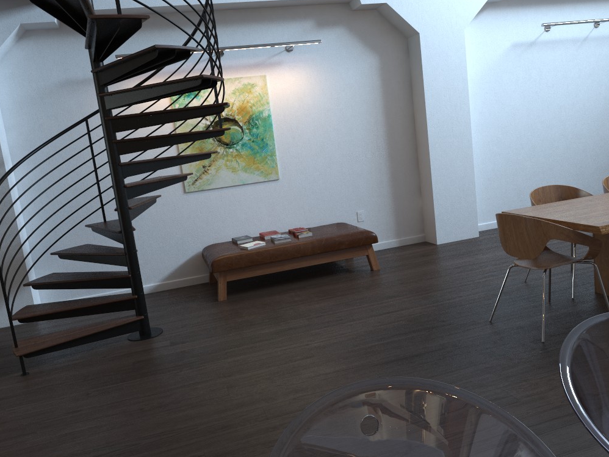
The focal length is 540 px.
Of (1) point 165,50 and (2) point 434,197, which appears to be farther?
(2) point 434,197

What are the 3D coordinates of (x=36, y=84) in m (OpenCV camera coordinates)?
(-2.74, -1.47, 5.54)

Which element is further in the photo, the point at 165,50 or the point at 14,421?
the point at 165,50

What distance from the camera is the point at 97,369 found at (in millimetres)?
4043

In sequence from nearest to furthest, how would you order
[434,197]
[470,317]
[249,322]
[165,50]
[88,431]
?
[88,431]
[165,50]
[470,317]
[249,322]
[434,197]

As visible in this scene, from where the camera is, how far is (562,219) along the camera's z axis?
3.65m

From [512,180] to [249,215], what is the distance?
3600mm

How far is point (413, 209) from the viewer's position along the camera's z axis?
6.92 m

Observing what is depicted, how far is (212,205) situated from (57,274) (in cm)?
186

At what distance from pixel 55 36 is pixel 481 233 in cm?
548

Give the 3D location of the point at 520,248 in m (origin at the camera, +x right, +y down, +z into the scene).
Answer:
(1.47, 0.14, 3.67)

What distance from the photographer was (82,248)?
5.10 metres

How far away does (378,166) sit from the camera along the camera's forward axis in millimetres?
6705

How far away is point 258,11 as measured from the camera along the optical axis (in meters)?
6.06

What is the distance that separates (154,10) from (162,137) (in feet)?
3.85

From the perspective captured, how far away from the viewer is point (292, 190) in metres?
6.44

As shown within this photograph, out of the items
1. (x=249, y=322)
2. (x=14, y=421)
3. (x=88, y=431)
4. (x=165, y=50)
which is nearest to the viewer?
(x=88, y=431)

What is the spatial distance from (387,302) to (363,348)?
1.00 m

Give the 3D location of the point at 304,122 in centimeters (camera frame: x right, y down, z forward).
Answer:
(0, -125, 637)

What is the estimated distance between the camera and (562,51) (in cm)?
725

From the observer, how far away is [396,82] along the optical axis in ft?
21.8

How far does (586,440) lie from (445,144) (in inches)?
181

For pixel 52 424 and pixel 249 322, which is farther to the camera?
pixel 249 322
